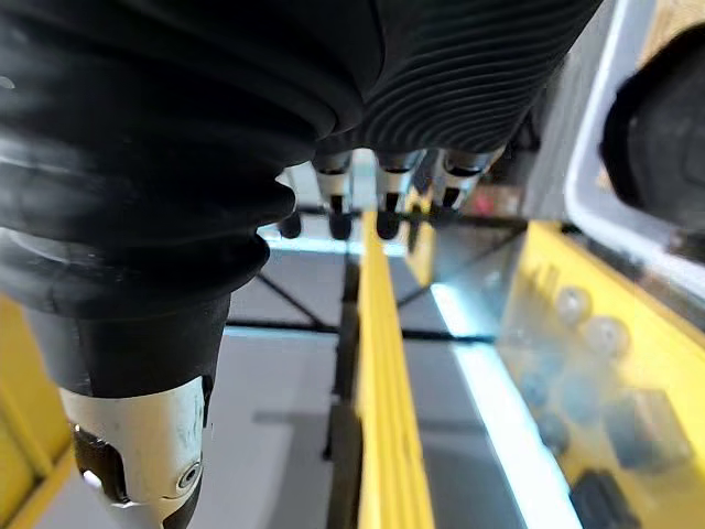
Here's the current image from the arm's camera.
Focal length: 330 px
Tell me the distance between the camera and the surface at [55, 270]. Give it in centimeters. Roughly 5.2cm.
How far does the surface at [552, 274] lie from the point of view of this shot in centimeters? Roughly 75.7cm.
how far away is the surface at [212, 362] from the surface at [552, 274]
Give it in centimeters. Roughly 84.2cm.
